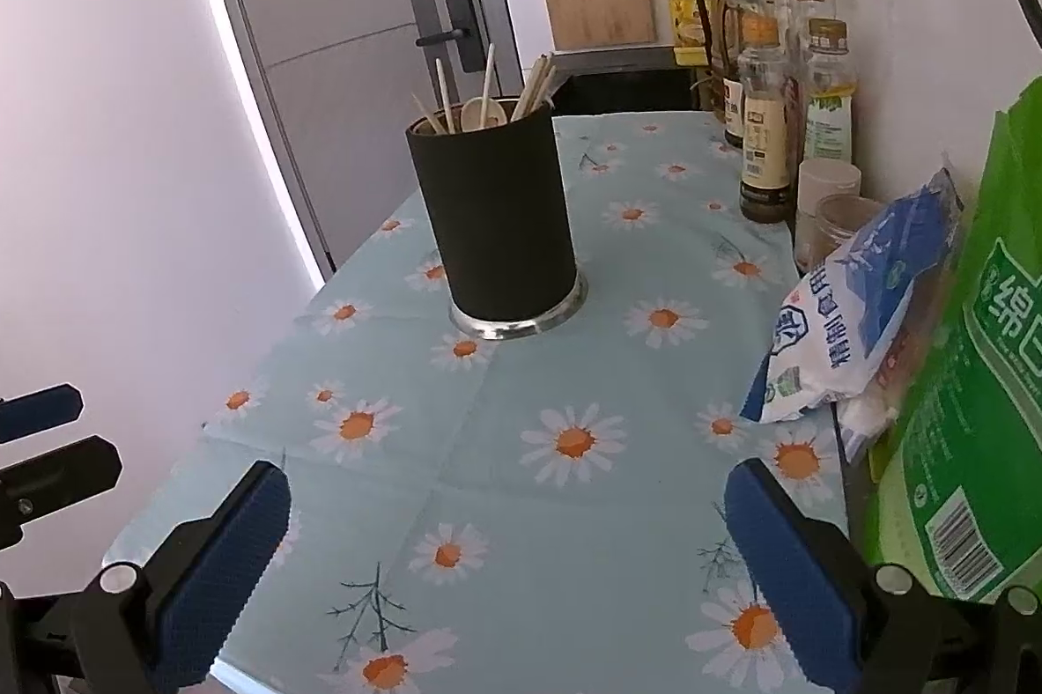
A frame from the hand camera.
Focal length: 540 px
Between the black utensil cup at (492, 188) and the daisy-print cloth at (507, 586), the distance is 24.8 centimeters.
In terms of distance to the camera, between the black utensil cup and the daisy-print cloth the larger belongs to the black utensil cup.
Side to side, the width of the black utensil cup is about 10.0 centimeters.
